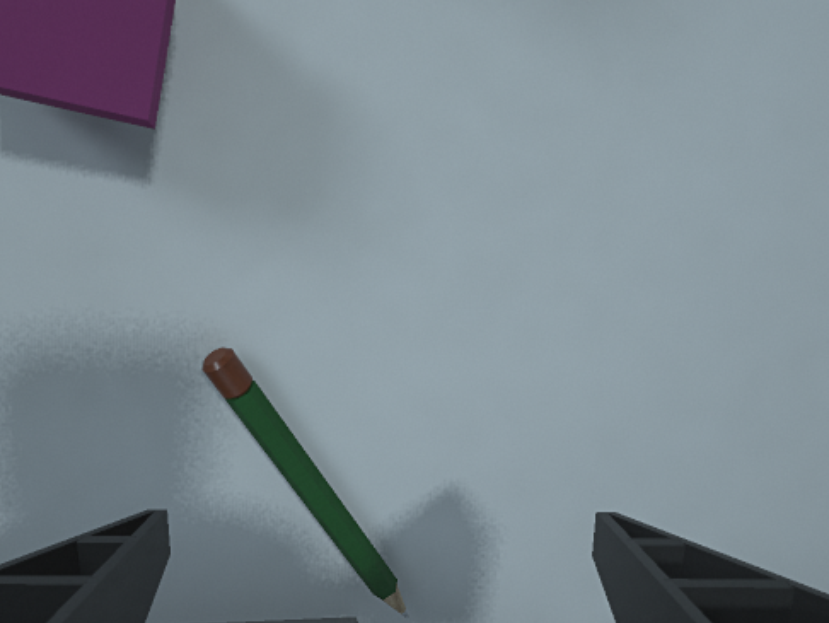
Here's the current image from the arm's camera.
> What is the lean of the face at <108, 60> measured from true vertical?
90 degrees
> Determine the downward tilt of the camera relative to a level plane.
59 degrees
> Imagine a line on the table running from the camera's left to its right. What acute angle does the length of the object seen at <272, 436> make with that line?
65 degrees
